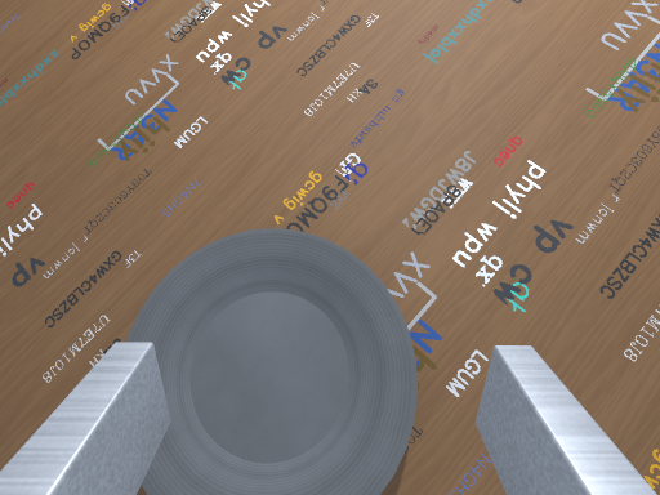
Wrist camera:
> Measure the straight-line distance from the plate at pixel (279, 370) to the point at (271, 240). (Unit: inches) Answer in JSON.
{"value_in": 2.9}
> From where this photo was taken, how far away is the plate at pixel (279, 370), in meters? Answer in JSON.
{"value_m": 0.208}
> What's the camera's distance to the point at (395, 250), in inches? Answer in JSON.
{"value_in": 8.7}
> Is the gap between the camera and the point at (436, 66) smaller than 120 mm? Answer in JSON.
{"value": false}
